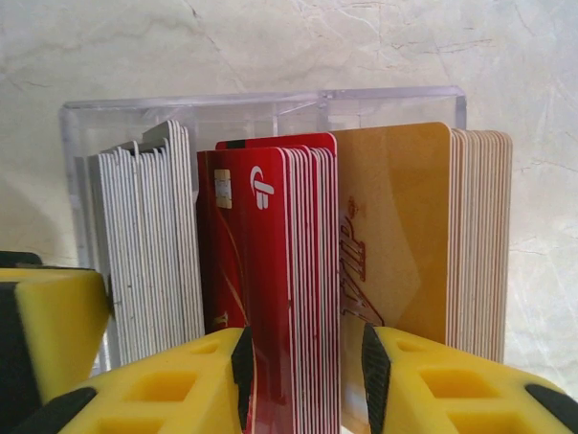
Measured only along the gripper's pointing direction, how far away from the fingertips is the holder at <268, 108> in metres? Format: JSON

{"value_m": 0.080}

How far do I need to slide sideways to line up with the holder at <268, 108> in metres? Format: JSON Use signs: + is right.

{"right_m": -0.015}

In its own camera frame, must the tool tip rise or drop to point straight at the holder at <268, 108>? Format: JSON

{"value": "up"}

